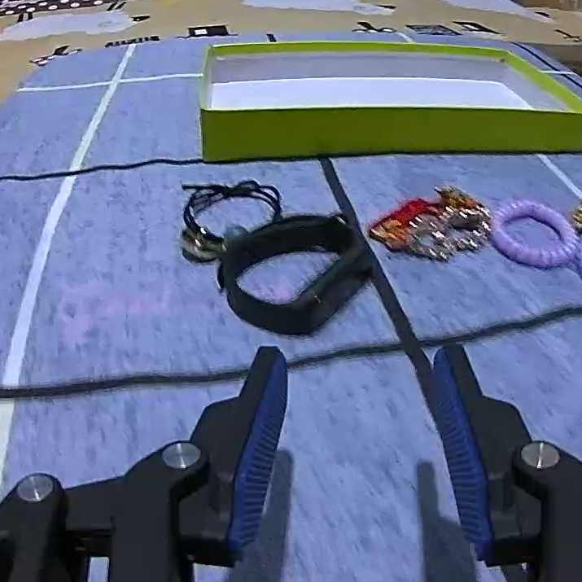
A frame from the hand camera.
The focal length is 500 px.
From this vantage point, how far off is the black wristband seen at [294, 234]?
226 millimetres
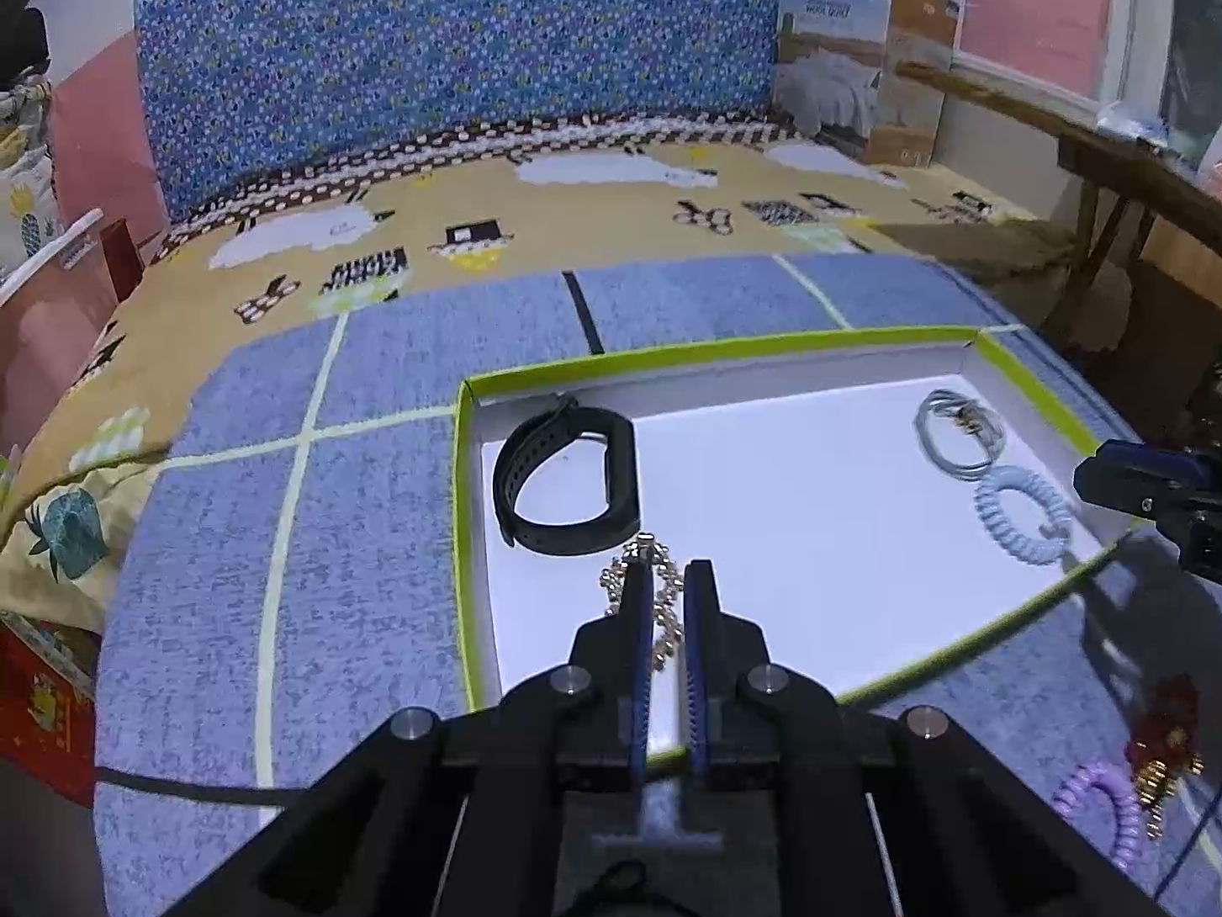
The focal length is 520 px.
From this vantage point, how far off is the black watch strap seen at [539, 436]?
199 millimetres
